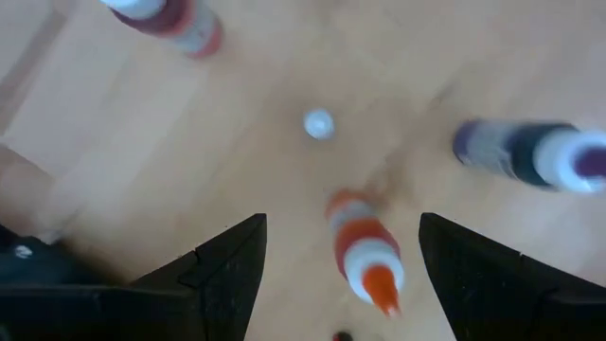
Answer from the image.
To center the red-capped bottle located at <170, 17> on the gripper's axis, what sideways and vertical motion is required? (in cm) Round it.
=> It's 7 centimetres left and 8 centimetres up.
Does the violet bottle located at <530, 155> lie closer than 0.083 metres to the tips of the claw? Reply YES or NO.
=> NO
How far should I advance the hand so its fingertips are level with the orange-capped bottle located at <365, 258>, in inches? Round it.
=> Close to 1 inch.
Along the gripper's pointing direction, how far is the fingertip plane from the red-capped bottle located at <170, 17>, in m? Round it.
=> I'd say 0.06 metres.
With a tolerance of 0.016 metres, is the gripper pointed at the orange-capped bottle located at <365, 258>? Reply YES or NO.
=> NO
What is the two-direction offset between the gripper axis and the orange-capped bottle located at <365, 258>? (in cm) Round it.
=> Go 2 centimetres right and 3 centimetres down.
